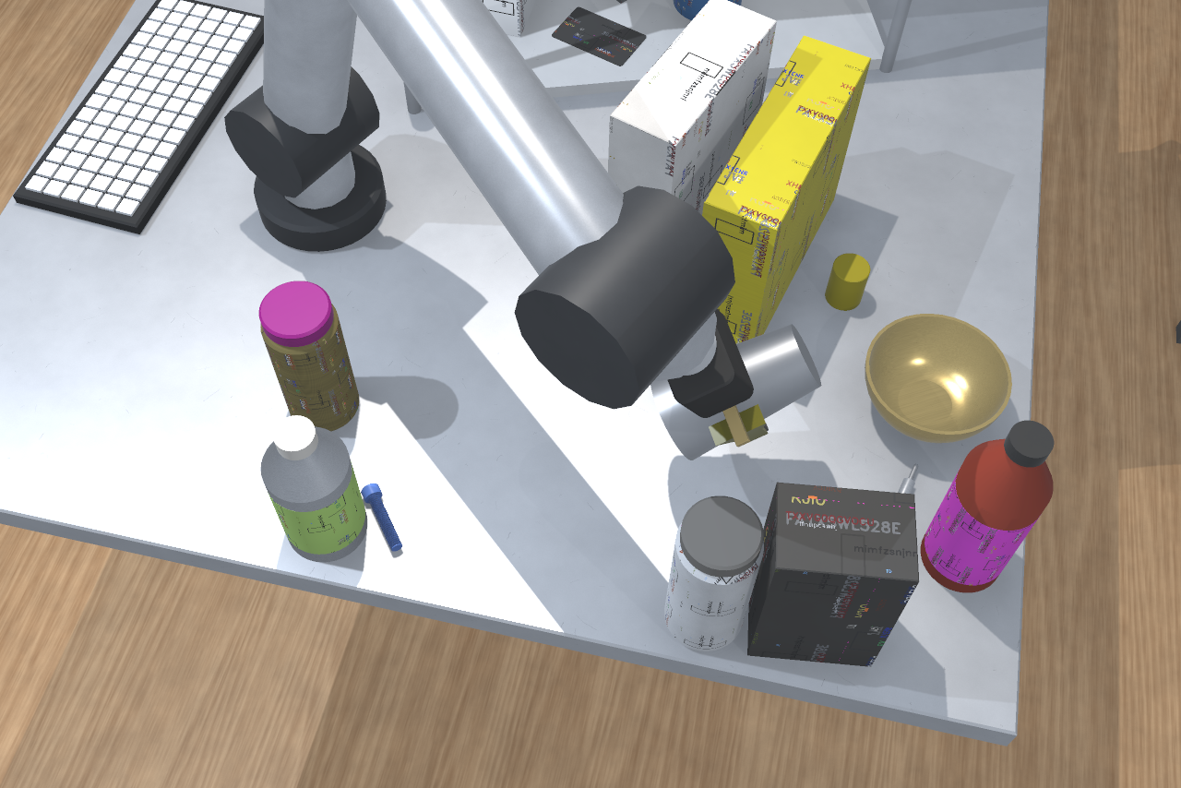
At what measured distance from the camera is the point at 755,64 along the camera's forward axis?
102.0cm

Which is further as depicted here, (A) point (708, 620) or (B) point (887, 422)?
(B) point (887, 422)

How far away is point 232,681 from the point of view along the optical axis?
1.888 meters

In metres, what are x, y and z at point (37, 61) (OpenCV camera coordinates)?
(-1.141, -0.686, 2.593)

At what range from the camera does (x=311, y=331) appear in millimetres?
951

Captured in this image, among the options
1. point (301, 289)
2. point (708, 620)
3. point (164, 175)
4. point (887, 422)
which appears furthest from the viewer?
point (164, 175)

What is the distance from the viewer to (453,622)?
3.292ft

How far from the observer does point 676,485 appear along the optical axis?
1.045 meters

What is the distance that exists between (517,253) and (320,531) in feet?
1.145

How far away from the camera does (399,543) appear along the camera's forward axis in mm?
1000

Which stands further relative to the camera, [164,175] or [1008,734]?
[164,175]

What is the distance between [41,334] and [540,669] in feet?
3.294

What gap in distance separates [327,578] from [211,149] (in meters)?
0.488

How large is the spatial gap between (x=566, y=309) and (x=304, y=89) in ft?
1.387

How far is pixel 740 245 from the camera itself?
3.265 ft

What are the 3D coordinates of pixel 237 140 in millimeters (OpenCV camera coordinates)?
(-309, -222, 1103)

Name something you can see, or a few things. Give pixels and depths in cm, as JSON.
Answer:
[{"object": "bottle", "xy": [989, 508], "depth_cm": 89.0}, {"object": "keyboard", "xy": [145, 114], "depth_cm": 124.2}]

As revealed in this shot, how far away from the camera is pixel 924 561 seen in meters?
1.005
